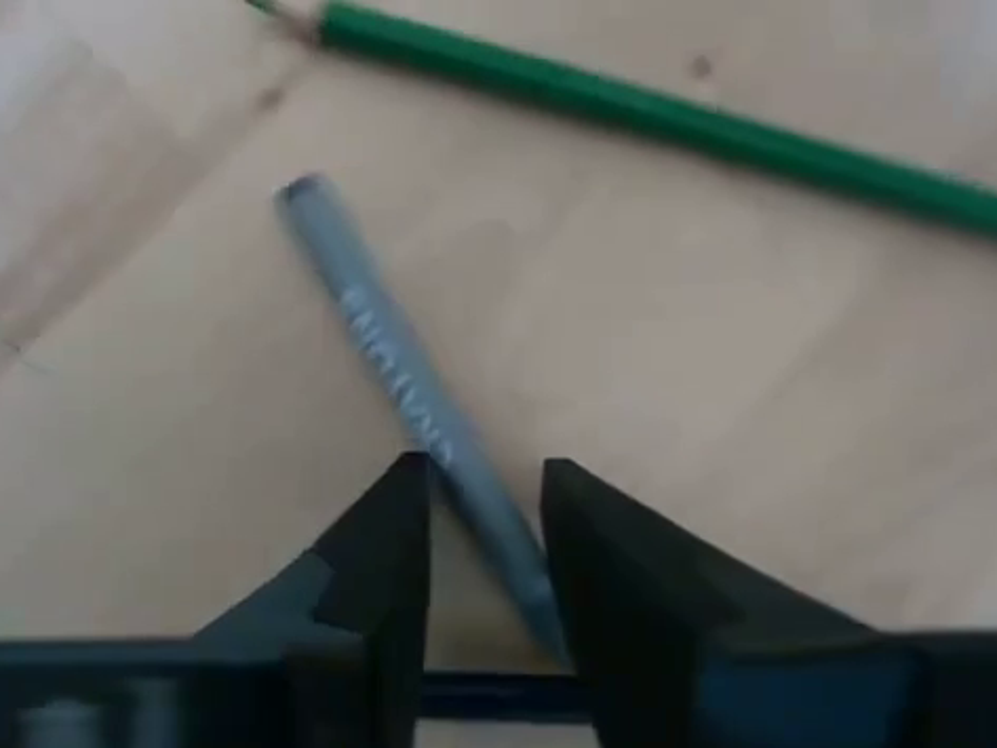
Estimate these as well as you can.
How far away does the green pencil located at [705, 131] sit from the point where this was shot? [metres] 0.103 metres
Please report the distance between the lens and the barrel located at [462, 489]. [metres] 0.096 metres
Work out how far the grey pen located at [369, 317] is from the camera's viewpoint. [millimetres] 98 millimetres
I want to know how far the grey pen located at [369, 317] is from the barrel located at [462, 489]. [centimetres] 2.8 centimetres
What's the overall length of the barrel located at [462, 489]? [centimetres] 7.7 centimetres
